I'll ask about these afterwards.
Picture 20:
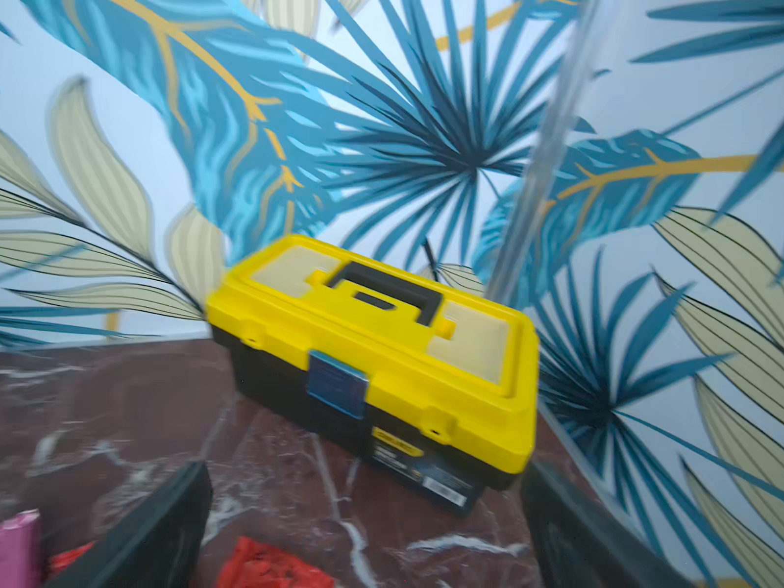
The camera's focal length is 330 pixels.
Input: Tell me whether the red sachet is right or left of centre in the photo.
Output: Left
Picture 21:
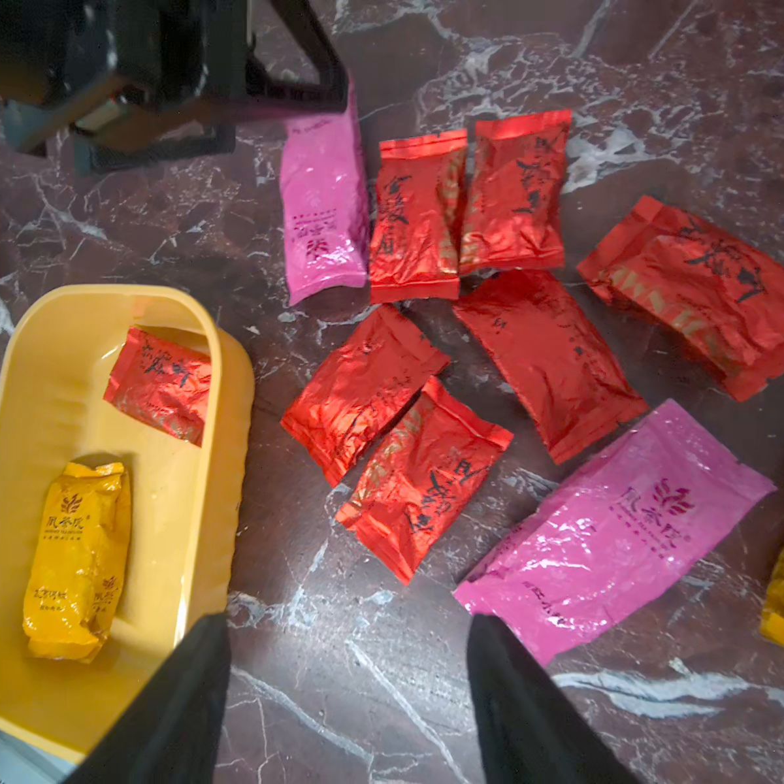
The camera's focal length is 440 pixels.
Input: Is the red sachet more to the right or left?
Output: Right
